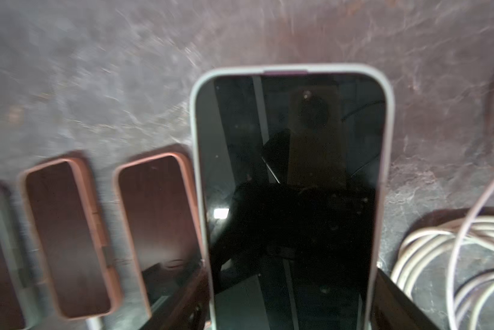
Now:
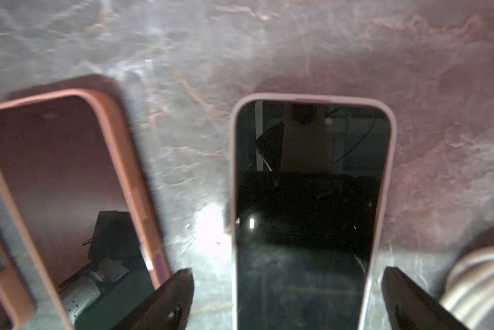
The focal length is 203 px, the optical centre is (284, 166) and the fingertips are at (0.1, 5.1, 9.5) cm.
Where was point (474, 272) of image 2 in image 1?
[409, 248]
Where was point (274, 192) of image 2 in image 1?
[271, 202]
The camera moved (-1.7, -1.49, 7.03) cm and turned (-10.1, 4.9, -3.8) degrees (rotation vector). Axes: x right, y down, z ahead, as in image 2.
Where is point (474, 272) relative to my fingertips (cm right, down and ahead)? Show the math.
In image 1: (409, 248)
Lens distortion: small
Corrected for the turn = (409, 248) rotated by (10.1, -4.9, 3.8) degrees = (376, 213)
Disparity in x = 376 - 474 = -98 px
Pixels from centre = 376 - 284 = 92 px
Depth = (focal length × move right - pixels from centre × move ahead) / disparity = (203 × (-1.7) - 92 × 7.03) / (-98) = (-345.1 - 646.76) / (-98) = -991.86 / (-98) = 10.1 cm
Right of the camera ≈ 9.5 cm
Down from the camera ≈ 5.0 cm
Offset = (right, down, depth) - fingertips = (9.5, 5.0, 10.1) - (0.1, 5.1, 9.5) = (9.4, -0.1, 0.6) cm
Between the fingers? no
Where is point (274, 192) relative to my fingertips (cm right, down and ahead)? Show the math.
In image 1: (271, 202)
Lens distortion: small
Corrected for the turn = (271, 202) rotated by (10.1, -4.9, 3.8) degrees = (253, 165)
Disparity in y = 165 - 192 = -27 px
Pixels from centre = 165 - 166 = -1 px
Depth = (focal length × move down - pixels from centre × move ahead) / disparity = (203 × (-1.49) - (-1) × 7.03) / (-27) = (-302.47 - (-7.03)) / (-27) = -295.44 / (-27) = 10.9 cm
Right of the camera = (x - centre x) × depth / focal length = (274 - 284) × 10.9 / 203 = -0.5 cm
Down from the camera = (y - centre y) × depth / focal length = (192 - 166) × 10.9 / 203 = 1.4 cm
Offset = (right, down, depth) - fingertips = (-0.5, 1.4, 10.9) - (0.1, 5.1, 9.5) = (-0.6, -3.7, 1.4) cm
Between the fingers? no
